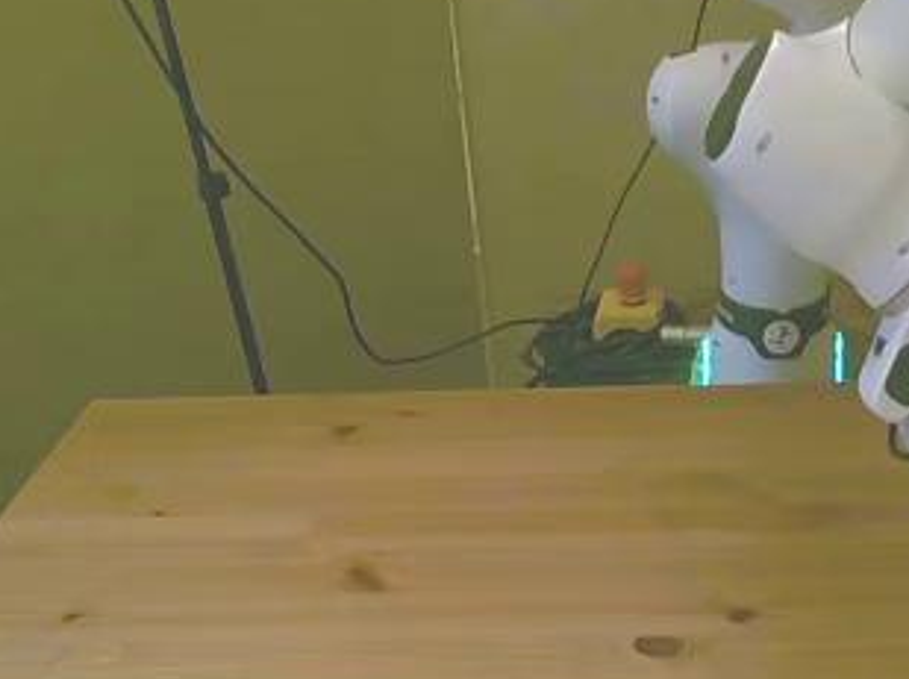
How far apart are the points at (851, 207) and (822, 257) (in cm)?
3.4
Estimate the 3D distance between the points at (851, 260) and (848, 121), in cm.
6.7
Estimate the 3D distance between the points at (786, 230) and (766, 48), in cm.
8.8
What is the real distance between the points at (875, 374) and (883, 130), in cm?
12.6
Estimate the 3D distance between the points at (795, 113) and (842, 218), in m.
0.055
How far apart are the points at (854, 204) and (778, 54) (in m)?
0.084
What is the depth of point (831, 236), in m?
0.577
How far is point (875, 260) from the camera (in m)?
0.579
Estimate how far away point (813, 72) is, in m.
0.566
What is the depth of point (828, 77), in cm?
56.7
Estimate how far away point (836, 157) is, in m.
0.559
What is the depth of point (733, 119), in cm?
57.0
